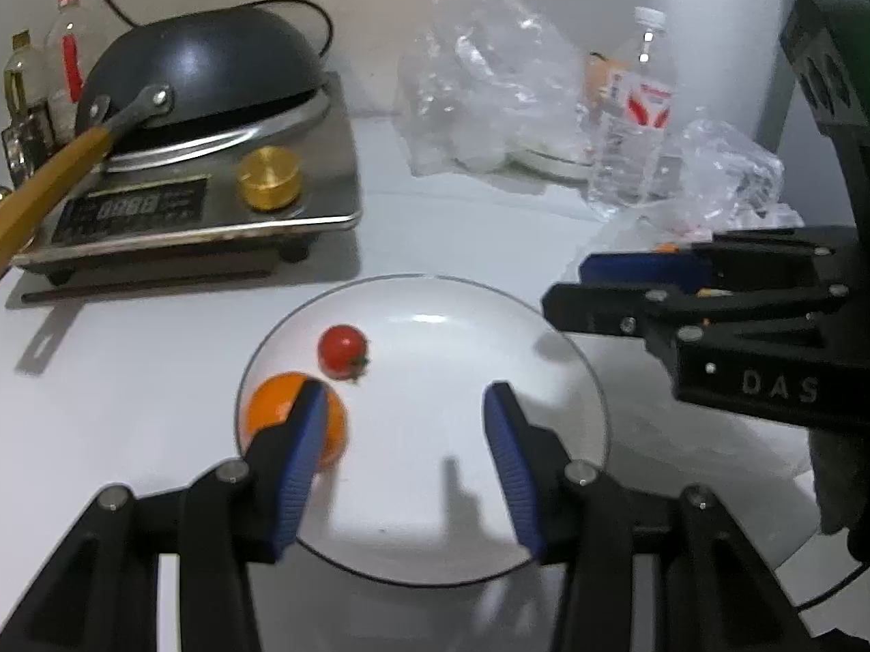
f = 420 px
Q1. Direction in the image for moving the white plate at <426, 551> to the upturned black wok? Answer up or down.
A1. up

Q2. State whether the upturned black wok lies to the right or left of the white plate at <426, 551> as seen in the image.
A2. left

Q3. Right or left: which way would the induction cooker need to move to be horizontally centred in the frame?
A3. right

